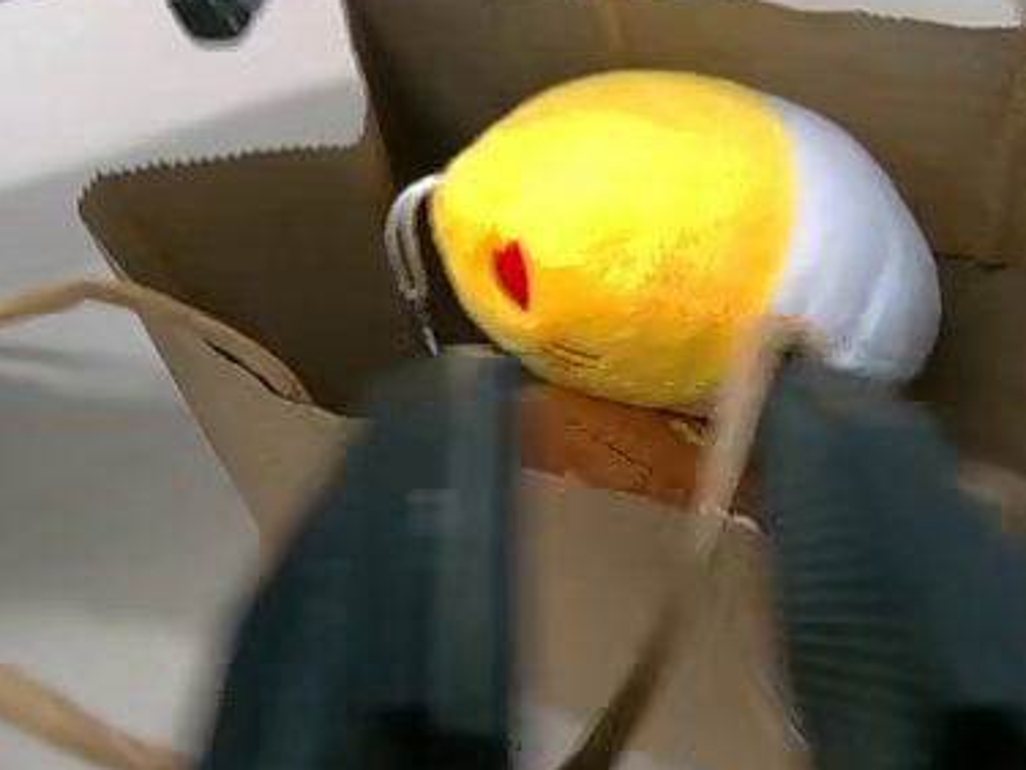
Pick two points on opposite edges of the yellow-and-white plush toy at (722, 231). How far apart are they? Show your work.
True span ≈ 8.5 cm
Edges: (450, 271), (903, 205)
Span in pixels = √((903 − 450)² + (271 − 205)²) = 458 px
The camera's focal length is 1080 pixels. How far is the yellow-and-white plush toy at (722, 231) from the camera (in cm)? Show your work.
Distance from the camera = focal length × true span / span in pixels = 1080 × 8.5 / 458 = 20.0 cm
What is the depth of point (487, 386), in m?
0.084
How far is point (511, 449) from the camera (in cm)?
7.9
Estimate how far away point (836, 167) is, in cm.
19.5
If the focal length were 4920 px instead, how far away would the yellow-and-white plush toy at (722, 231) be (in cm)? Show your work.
Distance from the camera = focal length × true span / span in pixels = 4920 × 8.5 / 458 = 91.3 cm
